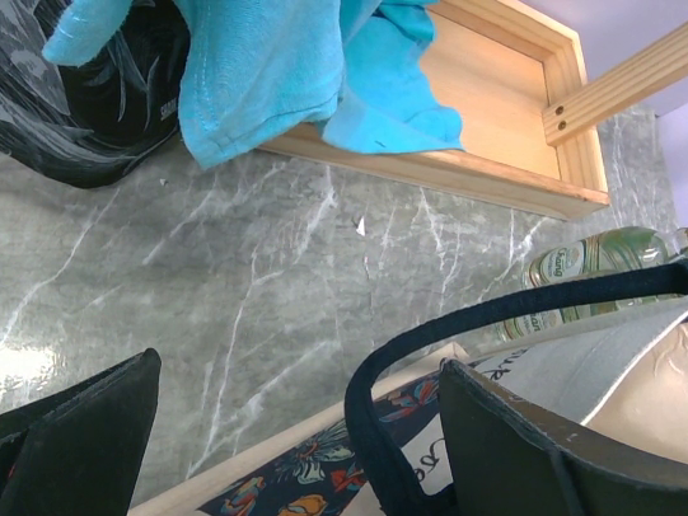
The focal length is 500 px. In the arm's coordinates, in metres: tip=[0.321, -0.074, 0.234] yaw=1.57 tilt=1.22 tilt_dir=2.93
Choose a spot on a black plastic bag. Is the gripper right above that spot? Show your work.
Black plastic bag: pixel (78, 103)
Spot straight below the gripper: (147, 414)
Offset right in the picture ~ -0.070 m
Offset up in the picture ~ 0.123 m
Picture right, in the arm's axes = (cos(yaw), sin(yaw)) = (cos(1.57), sin(1.57)) = (0.001, 1.000)
Picture up, in the arm's axes = (-sin(yaw), cos(yaw)) = (-1.000, 0.001)
Move = offset right * picture right + offset up * picture up = -0.070 * (0.001, 1.000) + 0.123 * (-1.000, 0.001) = (-0.123, -0.070) m
Target = tip + move = (0.321, -0.074) + (-0.123, -0.070) = (0.198, -0.144) m
Distance to move = sqrt((-0.123)**2 + (-0.070)**2) = 0.142 m
Lined up (within 0.02 m)? 0.142 >= 0.02, so no
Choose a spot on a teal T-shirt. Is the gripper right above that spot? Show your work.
Teal T-shirt: pixel (281, 65)
Spot straight below the gripper: (147, 414)
Offset right in the picture ~ -0.003 m
Offset up in the picture ~ 0.119 m
Picture right, in the arm's axes = (cos(yaw), sin(yaw)) = (cos(1.57), sin(1.57)) = (0.001, 1.000)
Picture up, in the arm's axes = (-sin(yaw), cos(yaw)) = (-1.000, 0.001)
Move = offset right * picture right + offset up * picture up = -0.003 * (0.001, 1.000) + 0.119 * (-1.000, 0.001) = (-0.119, -0.003) m
Target = tip + move = (0.321, -0.074) + (-0.119, -0.003) = (0.202, -0.077) m
Distance to move = sqrt((-0.119)**2 + (-0.003)**2) = 0.119 m
Lined up (within 0.02 m)? 0.119 >= 0.02, so no
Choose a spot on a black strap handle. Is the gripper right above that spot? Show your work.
Black strap handle: pixel (359, 421)
Spot straight below the gripper: (147, 414)
Offset right in the picture ~ 0.066 m
Offset up in the picture ~ -0.009 m
Picture right, in the arm's axes = (cos(yaw), sin(yaw)) = (cos(1.57), sin(1.57)) = (0.001, 1.000)
Picture up, in the arm's axes = (-sin(yaw), cos(yaw)) = (-1.000, 0.001)
Move = offset right * picture right + offset up * picture up = 0.066 * (0.001, 1.000) + (-0.009) * (-1.000, 0.001) = (0.009, 0.066) m
Target = tip + move = (0.321, -0.074) + (0.009, 0.066) = (0.330, -0.008) m
Distance to move = sqrt(0.009**2 + 0.066**2) = 0.067 m
Lined up (within 0.02 m)? 0.067 >= 0.02, so no
